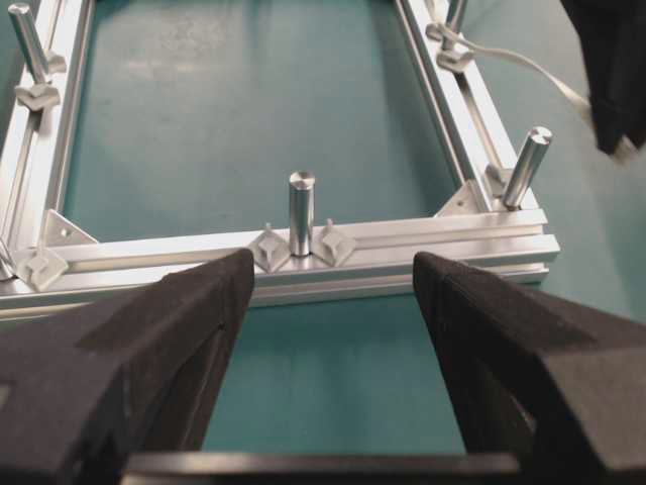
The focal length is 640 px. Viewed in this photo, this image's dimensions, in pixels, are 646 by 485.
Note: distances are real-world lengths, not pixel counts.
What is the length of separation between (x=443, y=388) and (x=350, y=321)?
0.059 m

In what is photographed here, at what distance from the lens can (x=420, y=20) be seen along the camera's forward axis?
18.96 inches

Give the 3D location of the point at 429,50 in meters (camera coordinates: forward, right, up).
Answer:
(0.454, 0.083, 0.133)

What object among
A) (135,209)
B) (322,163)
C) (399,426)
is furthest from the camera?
(322,163)

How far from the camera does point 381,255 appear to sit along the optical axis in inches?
13.43

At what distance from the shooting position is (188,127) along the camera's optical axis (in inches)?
17.10

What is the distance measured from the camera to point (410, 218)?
0.391 meters

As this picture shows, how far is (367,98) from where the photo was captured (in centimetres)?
46.0

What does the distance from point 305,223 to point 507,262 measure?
115 millimetres

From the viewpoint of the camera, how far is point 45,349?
81mm

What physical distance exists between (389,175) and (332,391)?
6.11 inches

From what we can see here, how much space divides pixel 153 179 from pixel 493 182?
0.678 feet

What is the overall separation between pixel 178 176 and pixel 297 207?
0.130 meters

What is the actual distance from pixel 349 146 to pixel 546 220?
0.138 metres

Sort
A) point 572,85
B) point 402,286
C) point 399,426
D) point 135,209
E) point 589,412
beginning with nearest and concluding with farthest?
1. point 589,412
2. point 399,426
3. point 402,286
4. point 135,209
5. point 572,85

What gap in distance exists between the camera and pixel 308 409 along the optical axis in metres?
0.312

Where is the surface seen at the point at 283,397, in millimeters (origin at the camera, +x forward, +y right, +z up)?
(316, -14, -78)

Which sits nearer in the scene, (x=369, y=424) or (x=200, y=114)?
(x=369, y=424)

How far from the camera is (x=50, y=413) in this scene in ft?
0.226

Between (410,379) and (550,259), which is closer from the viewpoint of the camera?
(410,379)

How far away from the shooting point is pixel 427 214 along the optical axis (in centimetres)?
39.3

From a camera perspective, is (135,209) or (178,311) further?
(135,209)

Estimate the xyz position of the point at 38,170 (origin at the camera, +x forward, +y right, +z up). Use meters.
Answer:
(0.370, -0.158, 0.039)
